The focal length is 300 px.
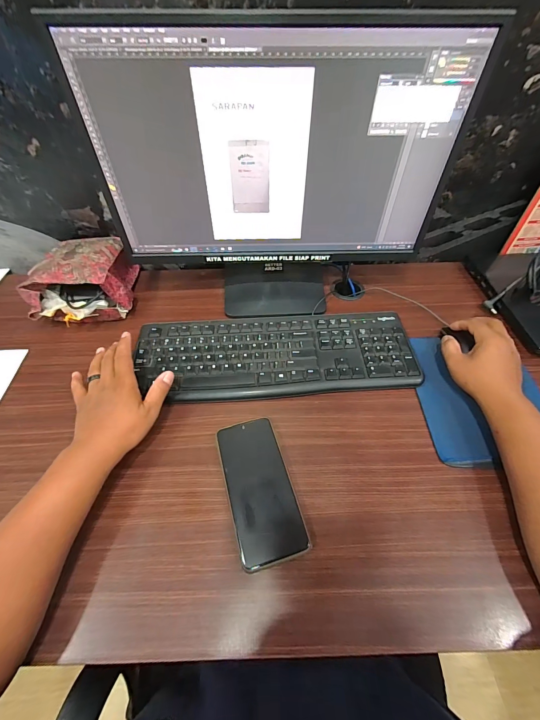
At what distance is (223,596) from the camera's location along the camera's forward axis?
306 mm

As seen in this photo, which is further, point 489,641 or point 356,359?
point 356,359

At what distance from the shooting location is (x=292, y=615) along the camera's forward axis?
0.975 ft

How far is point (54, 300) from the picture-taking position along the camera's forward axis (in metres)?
0.519

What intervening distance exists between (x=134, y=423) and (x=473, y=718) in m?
1.162

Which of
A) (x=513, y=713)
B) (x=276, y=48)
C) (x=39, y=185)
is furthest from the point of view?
(x=513, y=713)

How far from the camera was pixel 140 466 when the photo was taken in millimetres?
391

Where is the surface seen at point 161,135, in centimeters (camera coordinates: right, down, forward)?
(-18.5, -38.2, 52.0)

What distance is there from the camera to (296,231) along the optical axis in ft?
1.626

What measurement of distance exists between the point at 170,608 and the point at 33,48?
2.277 feet

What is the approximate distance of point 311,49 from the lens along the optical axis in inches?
13.29

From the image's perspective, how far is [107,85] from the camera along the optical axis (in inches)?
17.60

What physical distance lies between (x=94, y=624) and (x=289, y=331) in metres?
0.421

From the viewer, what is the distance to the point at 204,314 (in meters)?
0.561

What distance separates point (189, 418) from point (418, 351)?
0.377 meters

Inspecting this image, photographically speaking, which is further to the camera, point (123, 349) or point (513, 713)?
point (513, 713)

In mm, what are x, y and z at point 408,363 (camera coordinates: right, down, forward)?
(208, 6, 459)

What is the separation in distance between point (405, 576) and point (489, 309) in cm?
46.1

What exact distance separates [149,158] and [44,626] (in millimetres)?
654

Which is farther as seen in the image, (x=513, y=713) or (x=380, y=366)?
(x=513, y=713)

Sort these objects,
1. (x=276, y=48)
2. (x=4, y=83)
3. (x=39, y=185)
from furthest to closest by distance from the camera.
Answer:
(x=39, y=185) > (x=4, y=83) > (x=276, y=48)

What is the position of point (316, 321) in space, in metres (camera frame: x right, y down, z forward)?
(0.079, -0.066, 0.515)

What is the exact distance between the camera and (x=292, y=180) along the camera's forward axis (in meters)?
0.439
